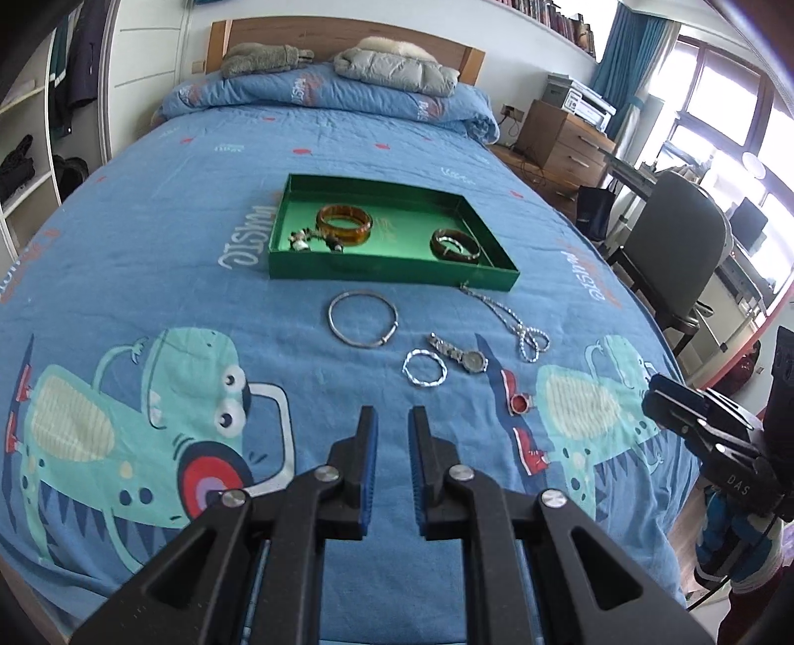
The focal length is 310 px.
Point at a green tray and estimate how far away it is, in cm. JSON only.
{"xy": [406, 214], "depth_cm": 45.2}
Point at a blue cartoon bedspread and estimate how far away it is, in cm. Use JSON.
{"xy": [164, 375], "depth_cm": 20.9}
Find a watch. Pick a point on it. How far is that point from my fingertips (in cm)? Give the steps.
Where the fingertips would meet: at (392, 413), depth: about 13.1 cm
Watch: at (472, 359), depth: about 29.0 cm
Ahead = object depth - fingertip depth = 29.0 - 13.1 = 15.9 cm
Right of the fingertips: about 7.8 cm
Down from the fingertips: about -1.0 cm
Straight-line distance = sqrt(ahead^2 + right^2 + down^2) = sqrt(15.9^2 + 7.8^2 + (-1.0)^2) = 17.7 cm
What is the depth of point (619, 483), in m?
0.242
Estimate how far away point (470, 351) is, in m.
0.293
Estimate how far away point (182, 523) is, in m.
0.146
